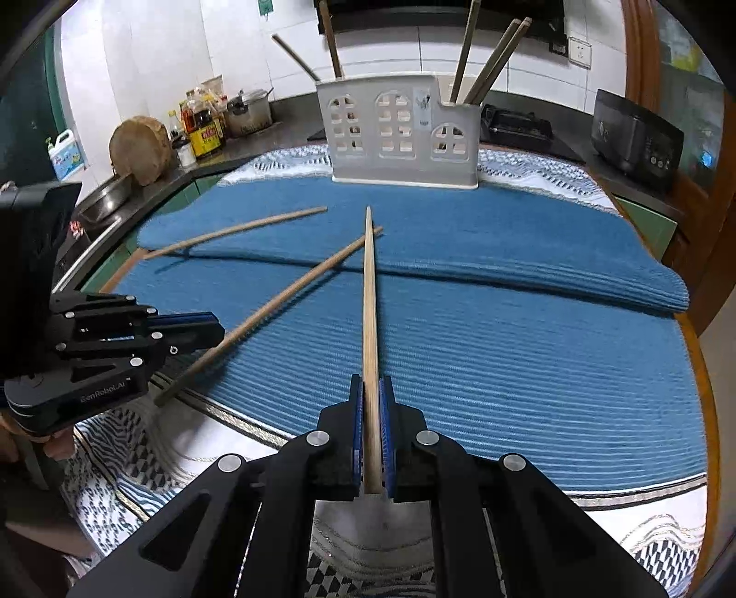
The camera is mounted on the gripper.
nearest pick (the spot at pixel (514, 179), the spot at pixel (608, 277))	The spot at pixel (608, 277).
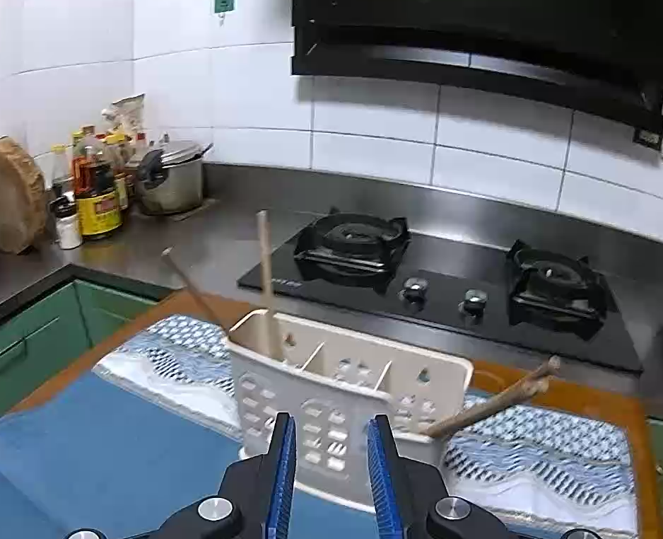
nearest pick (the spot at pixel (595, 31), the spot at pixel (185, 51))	The spot at pixel (595, 31).
